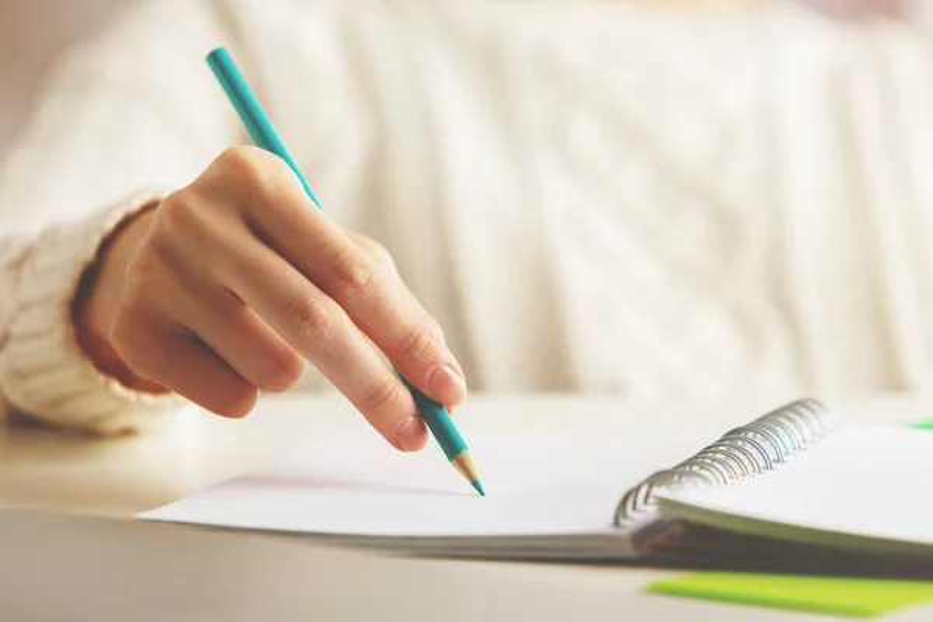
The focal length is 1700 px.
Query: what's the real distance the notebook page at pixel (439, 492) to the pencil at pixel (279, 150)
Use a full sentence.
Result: As the crow flies, the notebook page at pixel (439, 492) to the pencil at pixel (279, 150) is 0.127 m.
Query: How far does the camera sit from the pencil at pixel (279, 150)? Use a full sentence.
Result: The range from the camera to the pencil at pixel (279, 150) is 0.549 m.
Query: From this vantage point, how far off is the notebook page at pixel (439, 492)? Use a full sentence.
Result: In camera coordinates, the notebook page at pixel (439, 492) has a depth of 0.503 m.
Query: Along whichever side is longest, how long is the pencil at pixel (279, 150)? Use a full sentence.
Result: Along its longest axis, the pencil at pixel (279, 150) measures 0.168 m.
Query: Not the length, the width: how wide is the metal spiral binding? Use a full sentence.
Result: From the image, the width of the metal spiral binding is estimated at 0.014 m.
